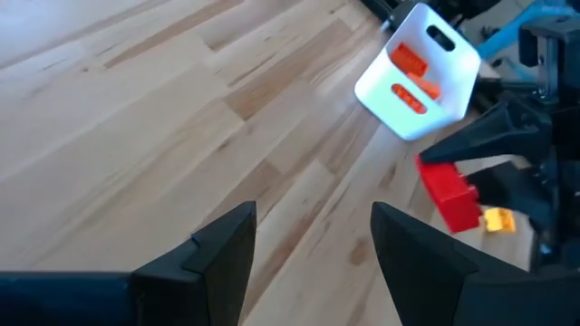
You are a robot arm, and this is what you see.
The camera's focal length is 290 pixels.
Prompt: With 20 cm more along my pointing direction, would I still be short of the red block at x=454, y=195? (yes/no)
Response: no

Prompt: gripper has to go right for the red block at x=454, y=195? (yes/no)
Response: yes

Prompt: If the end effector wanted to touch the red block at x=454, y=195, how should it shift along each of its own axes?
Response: 11.4 cm to the right, then 4.2 cm down, then 10.7 cm forward

